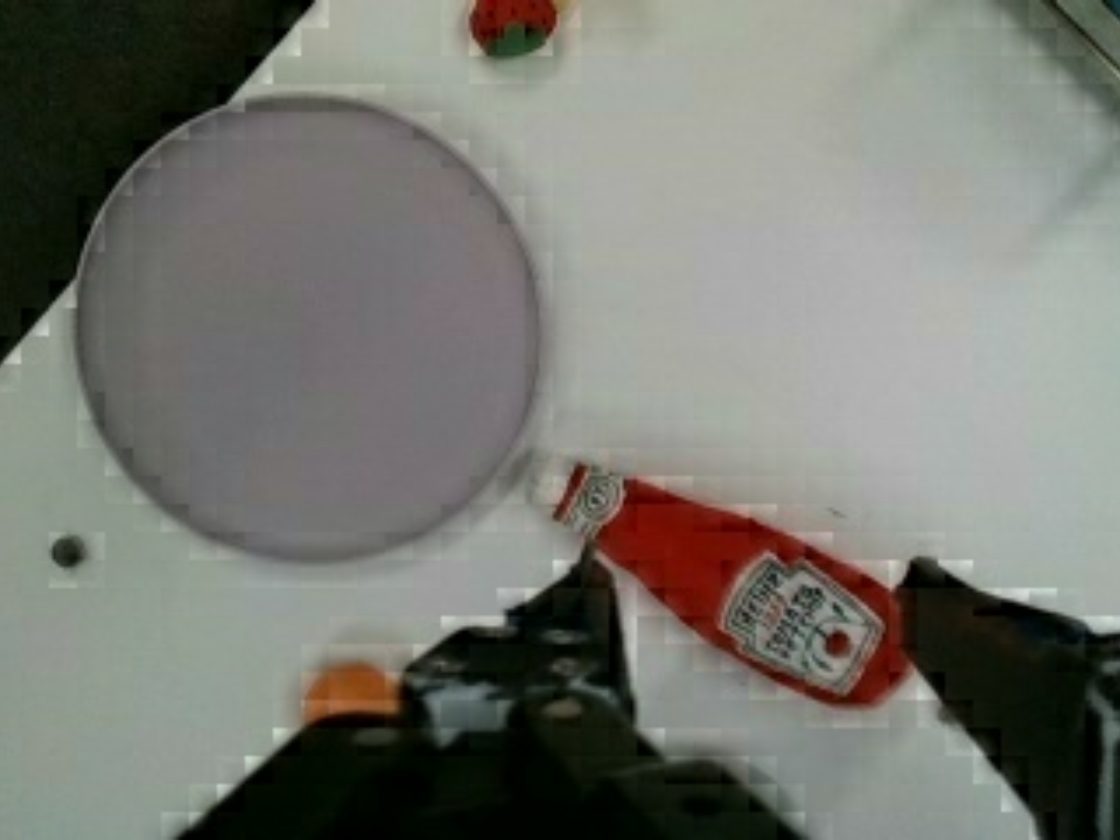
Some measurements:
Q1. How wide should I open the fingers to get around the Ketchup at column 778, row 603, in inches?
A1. 2.4 in

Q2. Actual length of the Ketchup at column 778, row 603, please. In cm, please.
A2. 21.0 cm

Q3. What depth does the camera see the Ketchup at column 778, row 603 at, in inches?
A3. 21.4 in

